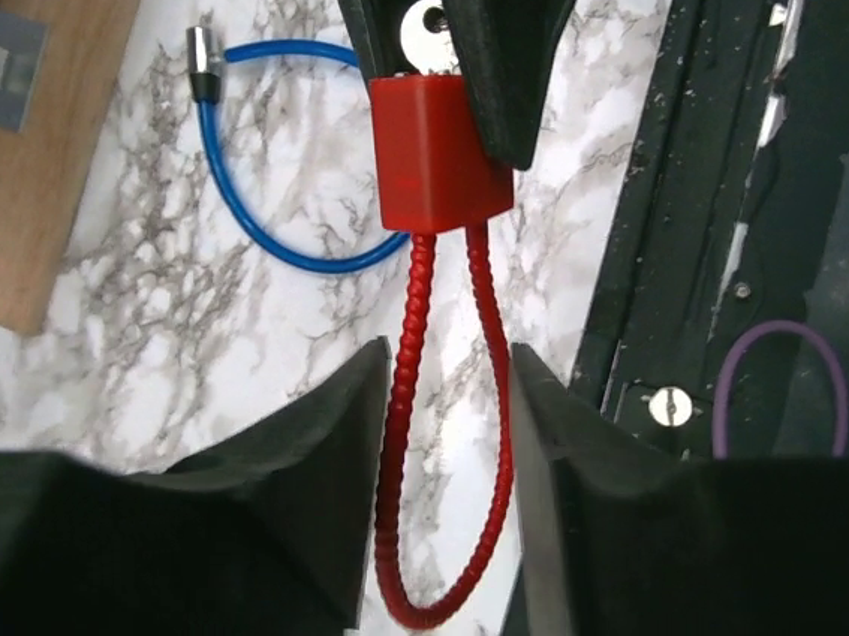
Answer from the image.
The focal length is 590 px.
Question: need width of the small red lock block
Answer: 0.9 inches.

